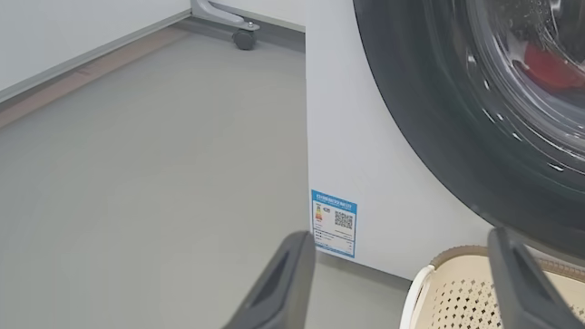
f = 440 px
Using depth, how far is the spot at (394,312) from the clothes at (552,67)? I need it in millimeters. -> Looks like 352 mm.
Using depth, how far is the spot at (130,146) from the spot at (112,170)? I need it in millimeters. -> Looks like 63 mm.
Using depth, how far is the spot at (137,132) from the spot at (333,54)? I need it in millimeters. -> Looks like 450 mm.
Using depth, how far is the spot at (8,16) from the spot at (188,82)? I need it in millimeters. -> Looks like 299 mm.
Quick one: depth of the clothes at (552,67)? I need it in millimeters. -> Looks like 391 mm.
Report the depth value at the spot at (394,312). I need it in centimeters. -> The depth is 55.7 cm.
